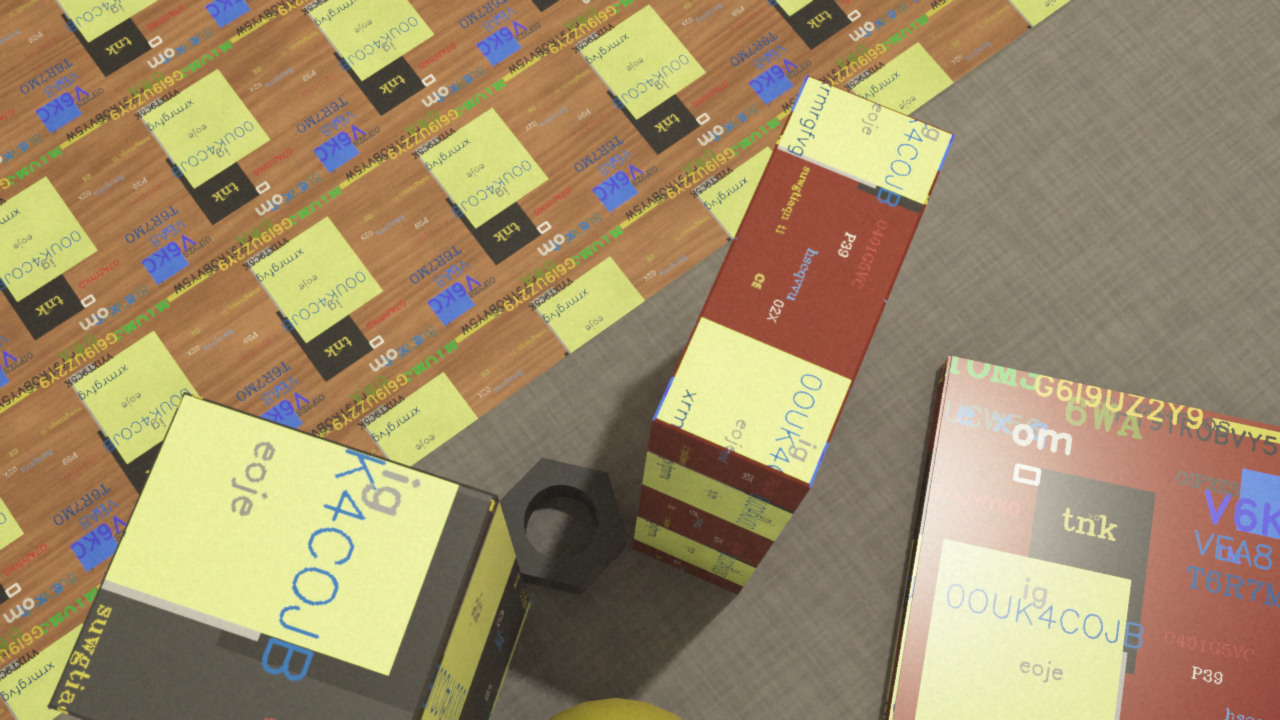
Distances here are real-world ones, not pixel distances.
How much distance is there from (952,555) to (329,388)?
830 mm

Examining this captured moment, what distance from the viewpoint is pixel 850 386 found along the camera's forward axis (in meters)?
0.344

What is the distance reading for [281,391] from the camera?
48.99 inches

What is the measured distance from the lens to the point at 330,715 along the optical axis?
1.023 ft

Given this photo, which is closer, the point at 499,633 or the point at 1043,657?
the point at 499,633

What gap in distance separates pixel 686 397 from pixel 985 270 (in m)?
0.233

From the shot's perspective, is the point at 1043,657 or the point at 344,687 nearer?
the point at 344,687

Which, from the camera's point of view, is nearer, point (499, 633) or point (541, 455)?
point (499, 633)

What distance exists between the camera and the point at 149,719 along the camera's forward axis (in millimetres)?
311

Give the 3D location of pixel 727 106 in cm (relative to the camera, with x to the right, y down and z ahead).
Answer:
(7.7, -22.3, 133.0)

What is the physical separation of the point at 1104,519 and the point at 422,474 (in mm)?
271

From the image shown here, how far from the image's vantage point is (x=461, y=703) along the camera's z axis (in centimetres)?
38.9

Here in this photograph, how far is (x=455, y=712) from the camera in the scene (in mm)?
382

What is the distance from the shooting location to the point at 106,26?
1.334m

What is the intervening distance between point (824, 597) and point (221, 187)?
92.2 centimetres

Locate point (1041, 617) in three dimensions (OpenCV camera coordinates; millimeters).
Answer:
(132, 84, 494)

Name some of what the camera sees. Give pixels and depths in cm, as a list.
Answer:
- box (784,332): 34.7 cm

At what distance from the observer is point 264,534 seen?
0.322 metres
